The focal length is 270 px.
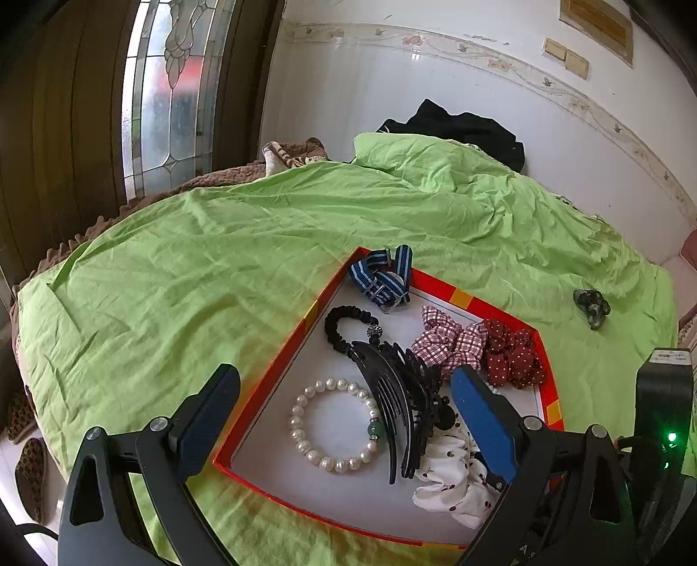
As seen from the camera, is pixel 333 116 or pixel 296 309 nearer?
pixel 296 309

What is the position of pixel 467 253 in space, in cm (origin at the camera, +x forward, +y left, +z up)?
(45.4, -22.1, 7.0)

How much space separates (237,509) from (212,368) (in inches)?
4.02

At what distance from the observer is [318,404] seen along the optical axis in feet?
0.58

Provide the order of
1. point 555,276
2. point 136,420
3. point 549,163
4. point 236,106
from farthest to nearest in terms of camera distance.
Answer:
point 236,106 → point 549,163 → point 555,276 → point 136,420

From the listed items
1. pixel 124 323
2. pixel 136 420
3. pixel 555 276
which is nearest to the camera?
pixel 136 420

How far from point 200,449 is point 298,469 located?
9.4 centimetres

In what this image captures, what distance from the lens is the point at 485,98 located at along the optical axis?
1.974 feet

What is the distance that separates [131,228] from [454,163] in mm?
638

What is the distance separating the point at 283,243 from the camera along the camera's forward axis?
30.9 centimetres

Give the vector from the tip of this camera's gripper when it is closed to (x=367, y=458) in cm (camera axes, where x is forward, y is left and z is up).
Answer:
(1.8, -1.3, -7.3)

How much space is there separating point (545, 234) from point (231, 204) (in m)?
0.64

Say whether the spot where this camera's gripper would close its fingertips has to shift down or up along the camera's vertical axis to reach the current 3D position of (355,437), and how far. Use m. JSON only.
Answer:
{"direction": "down", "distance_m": 0.065}

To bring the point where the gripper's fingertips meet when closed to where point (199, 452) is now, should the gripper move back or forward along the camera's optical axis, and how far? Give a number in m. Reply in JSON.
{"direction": "back", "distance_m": 0.064}

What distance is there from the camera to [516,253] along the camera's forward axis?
1.655 feet

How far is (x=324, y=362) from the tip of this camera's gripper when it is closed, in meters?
0.08

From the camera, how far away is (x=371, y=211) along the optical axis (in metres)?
0.46

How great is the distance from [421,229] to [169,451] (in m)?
0.47

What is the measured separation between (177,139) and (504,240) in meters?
0.99

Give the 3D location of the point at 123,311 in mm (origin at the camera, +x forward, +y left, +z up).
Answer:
(183, 206, -18)

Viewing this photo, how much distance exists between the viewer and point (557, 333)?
0.33 m

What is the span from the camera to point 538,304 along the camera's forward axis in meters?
0.38

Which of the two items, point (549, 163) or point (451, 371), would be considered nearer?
point (451, 371)

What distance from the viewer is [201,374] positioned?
0.17m

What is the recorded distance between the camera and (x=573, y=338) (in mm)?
333

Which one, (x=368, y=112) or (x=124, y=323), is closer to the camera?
(x=124, y=323)

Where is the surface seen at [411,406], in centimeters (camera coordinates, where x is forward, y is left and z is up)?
(15.4, -4.1, -7.2)
